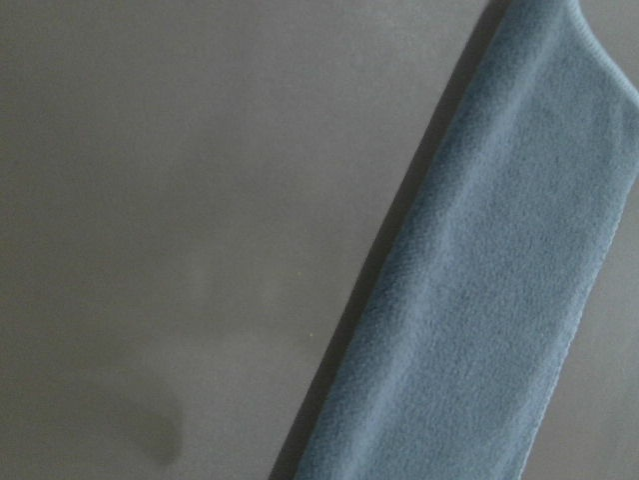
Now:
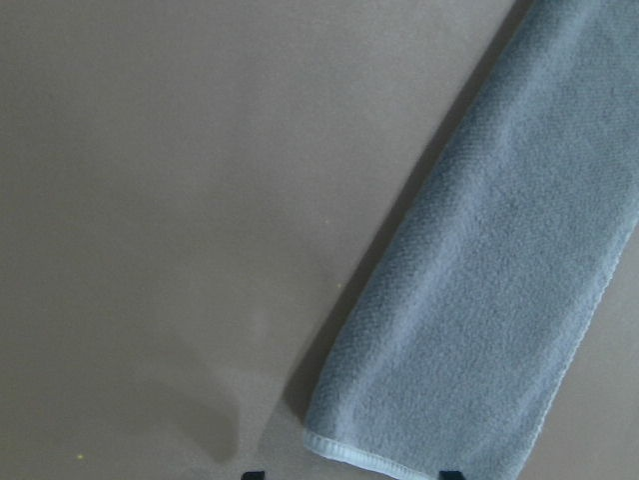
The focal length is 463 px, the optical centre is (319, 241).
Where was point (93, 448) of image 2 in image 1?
out of view
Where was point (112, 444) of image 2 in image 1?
out of view
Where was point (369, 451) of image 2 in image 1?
out of view
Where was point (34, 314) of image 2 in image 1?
out of view
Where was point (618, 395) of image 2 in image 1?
[592, 450]
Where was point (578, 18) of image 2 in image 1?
[516, 98]
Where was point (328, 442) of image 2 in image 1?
out of view
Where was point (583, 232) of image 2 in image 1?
[541, 300]
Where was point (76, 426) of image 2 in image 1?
out of view
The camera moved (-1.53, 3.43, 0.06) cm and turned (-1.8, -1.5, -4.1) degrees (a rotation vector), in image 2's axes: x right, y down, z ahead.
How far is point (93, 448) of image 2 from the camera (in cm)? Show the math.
Match in image 1: out of view, so can't triangulate
Depth ≈ 14.8 cm
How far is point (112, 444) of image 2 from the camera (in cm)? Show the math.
Match in image 1: out of view, so can't triangulate
Depth ≈ 15.1 cm
